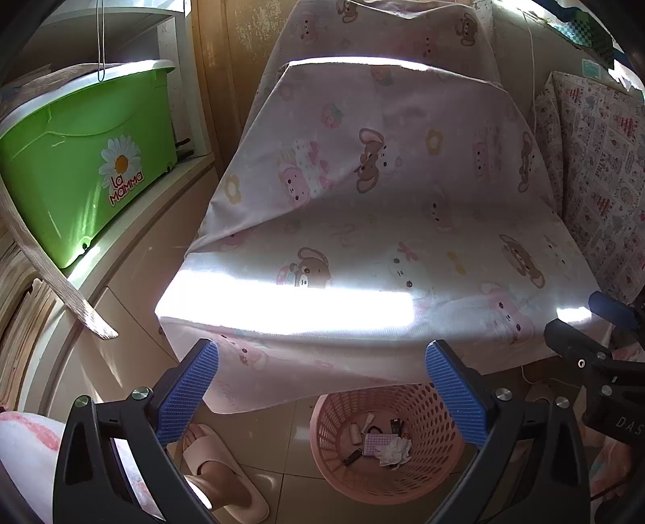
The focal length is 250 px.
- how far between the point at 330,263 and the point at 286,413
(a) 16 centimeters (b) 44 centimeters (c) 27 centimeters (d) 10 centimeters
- (b) 44 centimeters
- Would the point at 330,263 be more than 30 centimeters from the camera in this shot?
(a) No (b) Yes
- (a) No
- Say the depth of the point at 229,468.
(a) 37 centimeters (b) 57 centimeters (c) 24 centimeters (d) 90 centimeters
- (a) 37 centimeters
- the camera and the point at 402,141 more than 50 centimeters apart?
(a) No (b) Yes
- (a) No
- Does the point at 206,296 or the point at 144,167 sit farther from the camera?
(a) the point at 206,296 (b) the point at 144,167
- (b) the point at 144,167
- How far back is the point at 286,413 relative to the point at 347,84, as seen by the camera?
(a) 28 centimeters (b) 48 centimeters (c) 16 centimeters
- (a) 28 centimeters
